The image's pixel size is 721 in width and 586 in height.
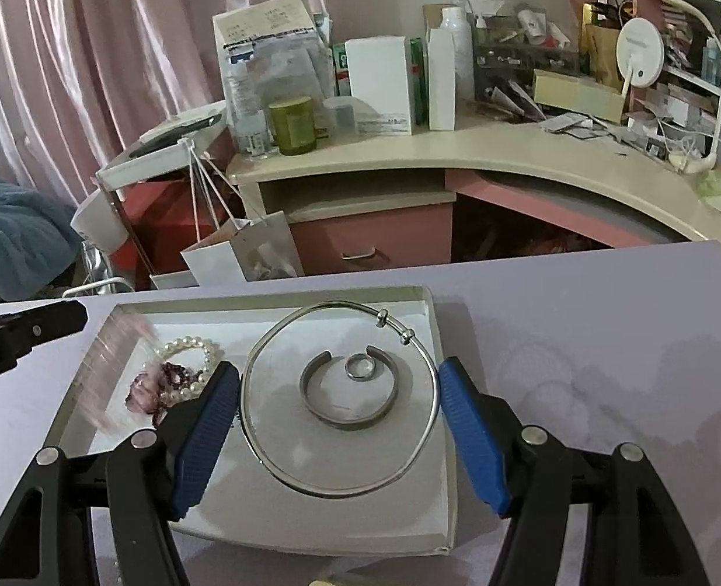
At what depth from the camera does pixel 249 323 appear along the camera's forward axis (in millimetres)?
295

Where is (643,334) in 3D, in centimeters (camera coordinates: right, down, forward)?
(23.7, 3.8, 23.2)

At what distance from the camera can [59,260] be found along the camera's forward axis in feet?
2.65

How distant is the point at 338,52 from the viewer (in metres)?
0.56

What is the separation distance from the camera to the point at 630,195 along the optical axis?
413 millimetres

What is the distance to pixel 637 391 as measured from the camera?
0.20 meters

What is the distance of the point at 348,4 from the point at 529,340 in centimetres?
84.6

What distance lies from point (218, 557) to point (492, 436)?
0.605 feet

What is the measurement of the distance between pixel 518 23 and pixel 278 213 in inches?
28.94

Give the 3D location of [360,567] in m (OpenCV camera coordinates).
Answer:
(0.002, 0.149, 0.154)

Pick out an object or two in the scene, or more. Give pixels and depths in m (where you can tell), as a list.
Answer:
- lilac table (602, 315): 0.255 m
- silver cuff (349, 413): 0.228 m
- large silver bangle (340, 489)
- small ring (359, 366)
- shallow white tray (433, 502): 0.178 m

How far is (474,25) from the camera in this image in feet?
2.00

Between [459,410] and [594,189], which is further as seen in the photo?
[594,189]

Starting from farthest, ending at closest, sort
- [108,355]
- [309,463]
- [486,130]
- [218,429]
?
1. [486,130]
2. [108,355]
3. [309,463]
4. [218,429]

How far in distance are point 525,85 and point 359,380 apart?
0.79m

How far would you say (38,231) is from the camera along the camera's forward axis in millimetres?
727

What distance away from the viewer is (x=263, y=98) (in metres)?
0.55

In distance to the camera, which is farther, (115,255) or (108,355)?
(115,255)
